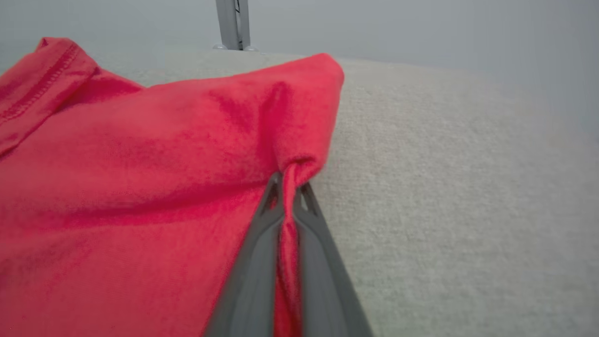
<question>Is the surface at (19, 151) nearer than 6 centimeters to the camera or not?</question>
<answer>Nope</answer>
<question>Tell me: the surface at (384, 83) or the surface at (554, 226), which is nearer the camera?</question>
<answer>The surface at (554, 226)</answer>
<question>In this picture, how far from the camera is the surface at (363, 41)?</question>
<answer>About 50.0 centimeters</answer>
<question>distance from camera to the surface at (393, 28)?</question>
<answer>About 47.6 centimeters</answer>
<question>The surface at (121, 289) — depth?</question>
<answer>About 8.9 centimeters</answer>
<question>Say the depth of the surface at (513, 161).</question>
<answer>About 16.9 centimeters</answer>
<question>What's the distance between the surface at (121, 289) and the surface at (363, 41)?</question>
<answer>About 55.3 centimeters</answer>
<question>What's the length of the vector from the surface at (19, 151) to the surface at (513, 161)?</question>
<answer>About 30.2 centimeters</answer>
